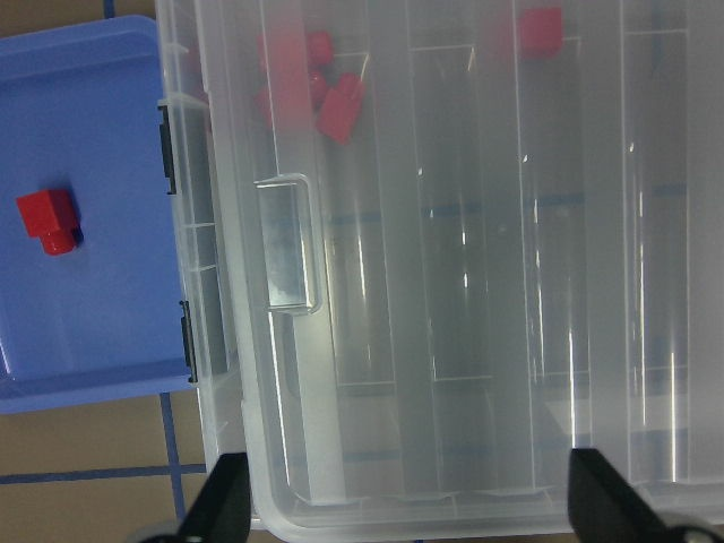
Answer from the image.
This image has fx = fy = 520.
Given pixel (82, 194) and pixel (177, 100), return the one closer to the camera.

pixel (177, 100)

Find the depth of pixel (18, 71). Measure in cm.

47.1

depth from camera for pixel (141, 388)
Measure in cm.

48.6

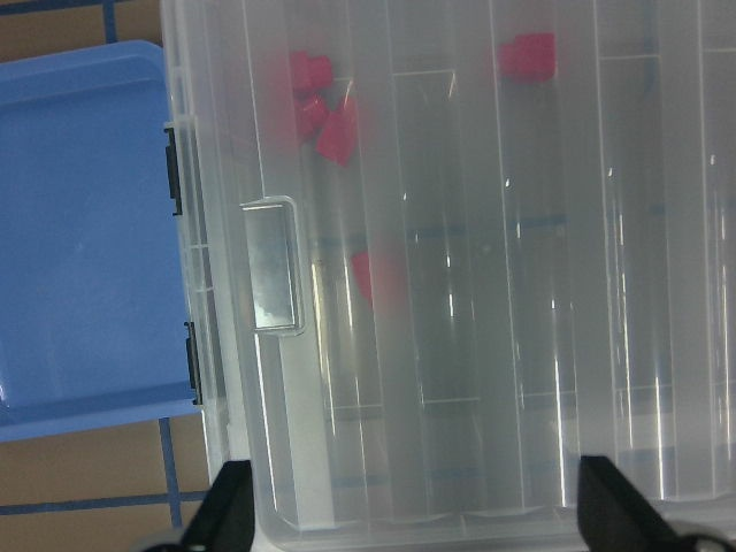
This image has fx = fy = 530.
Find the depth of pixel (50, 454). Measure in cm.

51.6

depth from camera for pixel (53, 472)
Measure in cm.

51.8

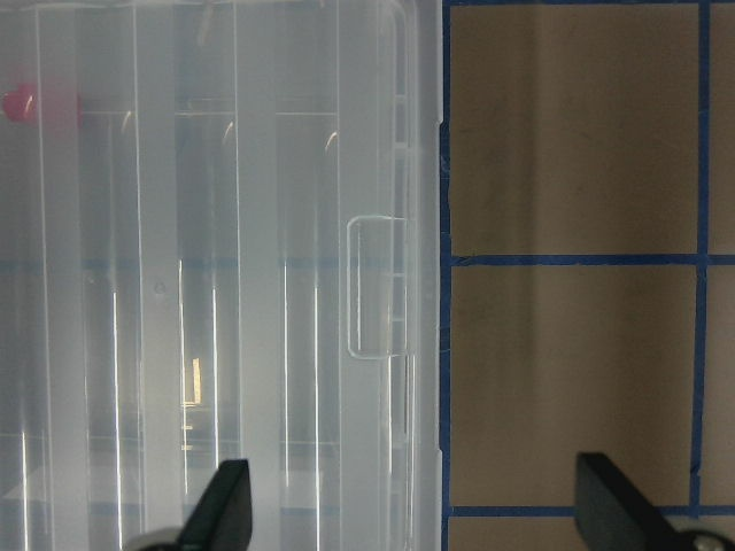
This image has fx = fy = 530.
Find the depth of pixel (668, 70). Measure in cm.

48.4

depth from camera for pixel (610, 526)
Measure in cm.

12.4

